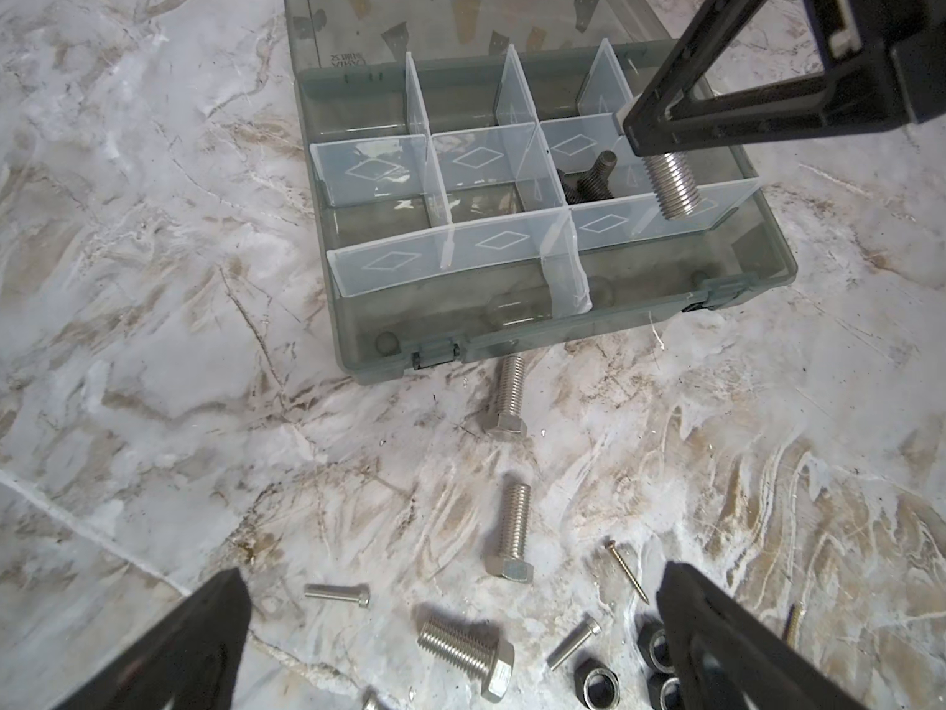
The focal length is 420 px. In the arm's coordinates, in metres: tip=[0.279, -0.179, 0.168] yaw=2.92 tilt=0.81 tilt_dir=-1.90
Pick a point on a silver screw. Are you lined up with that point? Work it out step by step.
Silver screw: at (354, 594)
Spot straight below the gripper: (421, 548)
Error right in the image ~ -0.037 m
Error up in the image ~ -0.022 m
Image right, in the arm's axes = (cos(yaw), sin(yaw)) = (cos(2.92), sin(2.92)) = (-0.976, 0.220)
Image up, in the arm's axes = (-sin(yaw), cos(yaw)) = (-0.220, -0.976)
Move = error right * image right + error up * image up = -0.037 * (-0.976, 0.220) + (-0.022) * (-0.220, -0.976) = (0.041, 0.013) m
New position = tip + move = (0.279, -0.179) + (0.041, 0.013) = (0.320, -0.166) m
Distance to move = sqrt(0.041**2 + 0.013**2) = 0.043 m
Lined up (within 0.02 m)? 0.043 >= 0.02, so no
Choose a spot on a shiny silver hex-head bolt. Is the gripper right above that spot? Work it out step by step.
Shiny silver hex-head bolt: at (504, 563)
Spot straight below the gripper: (421, 548)
Error right in the image ~ 0.043 m
Error up in the image ~ -0.006 m
Image right, in the arm's axes = (cos(yaw), sin(yaw)) = (cos(2.92), sin(2.92)) = (-0.976, 0.220)
Image up, in the arm's axes = (-sin(yaw), cos(yaw)) = (-0.220, -0.976)
Move = error right * image right + error up * image up = 0.043 * (-0.976, 0.220) + (-0.006) * (-0.220, -0.976) = (-0.041, 0.015) m
New position = tip + move = (0.279, -0.179) + (-0.041, 0.015) = (0.238, -0.164) m
Distance to move = sqrt((-0.041)**2 + 0.015**2) = 0.044 m
Lined up (within 0.02 m)? 0.044 >= 0.02, so no
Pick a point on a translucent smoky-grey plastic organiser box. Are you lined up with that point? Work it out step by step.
Translucent smoky-grey plastic organiser box: at (471, 270)
Spot straight below the gripper: (421, 548)
Error right in the image ~ 0.031 m
Error up in the image ~ 0.171 m
Image right, in the arm's axes = (cos(yaw), sin(yaw)) = (cos(2.92), sin(2.92)) = (-0.976, 0.220)
Image up, in the arm's axes = (-sin(yaw), cos(yaw)) = (-0.220, -0.976)
Move = error right * image right + error up * image up = 0.031 * (-0.976, 0.220) + 0.171 * (-0.220, -0.976) = (-0.068, -0.160) m
New position = tip + move = (0.279, -0.179) + (-0.068, -0.160) = (0.211, -0.339) m
Distance to move = sqrt((-0.068)**2 + (-0.160)**2) = 0.174 m
Lined up (within 0.02 m)? 0.174 >= 0.02, so no
